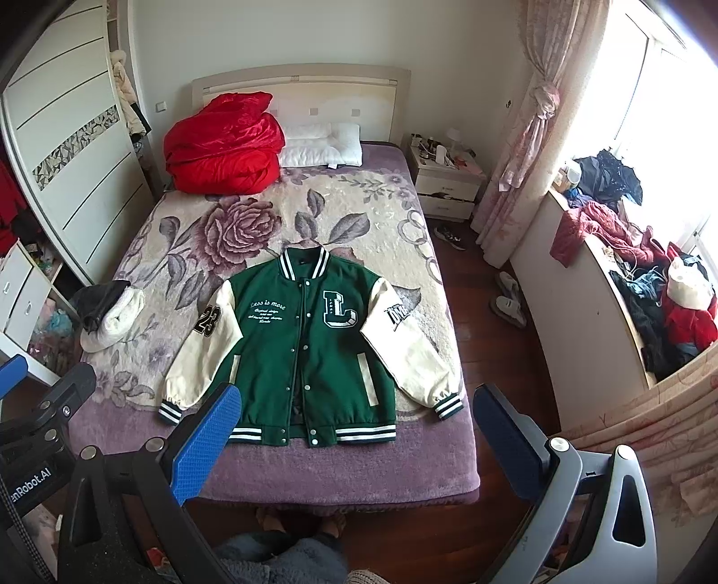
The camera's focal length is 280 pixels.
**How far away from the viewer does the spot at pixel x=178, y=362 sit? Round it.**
Looks like 28 in.

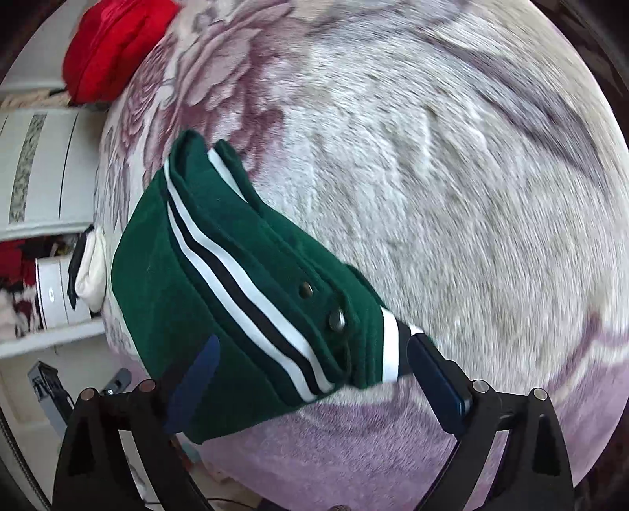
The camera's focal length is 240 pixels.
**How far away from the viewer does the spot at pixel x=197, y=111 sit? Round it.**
Looks like 11 in.

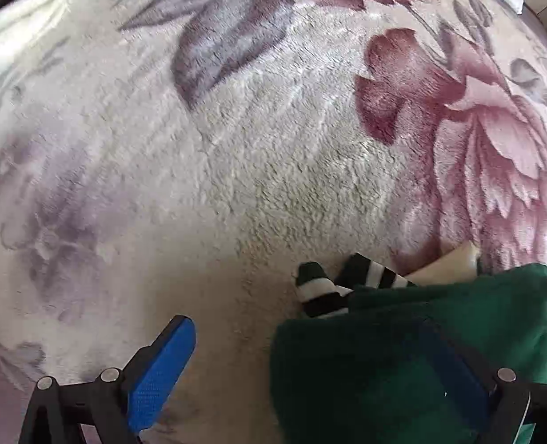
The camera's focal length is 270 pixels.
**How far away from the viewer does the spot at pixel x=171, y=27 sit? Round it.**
Looks like 9 in.

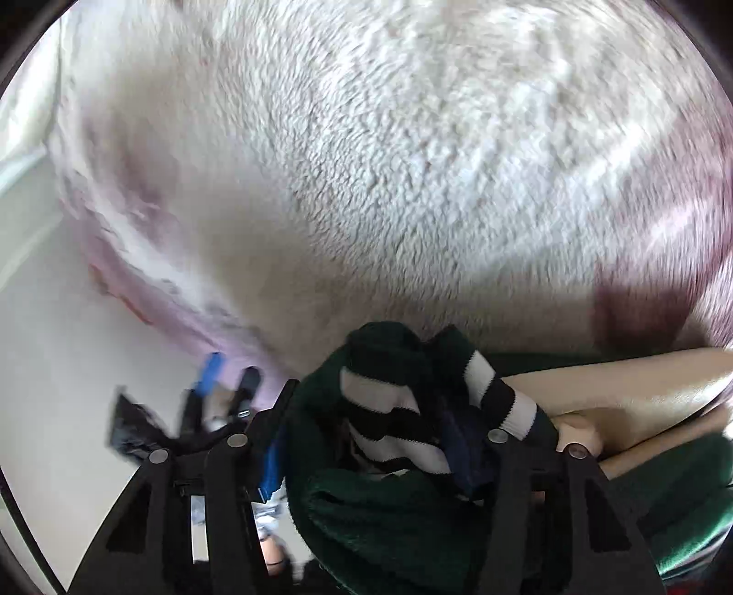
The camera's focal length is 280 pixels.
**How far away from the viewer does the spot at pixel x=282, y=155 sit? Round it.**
Looks like 4 in.

